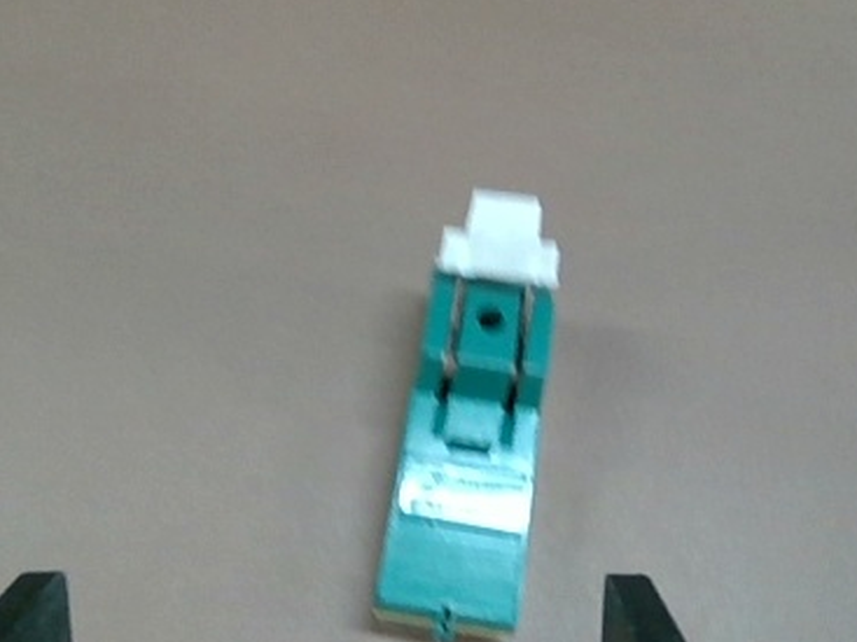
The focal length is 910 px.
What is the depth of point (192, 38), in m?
0.404
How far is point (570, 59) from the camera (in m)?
0.409
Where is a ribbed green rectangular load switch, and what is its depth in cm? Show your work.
Location: (449, 577)
Endpoints: (442, 641), (502, 192)
Span in pixels = √((502 - 442)² + (641 - 192)²) = 453 px
Real span ≈ 14.3 cm
Distance from the camera = focal length × real span / span in pixels = 910 × 14.3 / 453 = 28.7 cm
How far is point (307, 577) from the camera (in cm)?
29.8
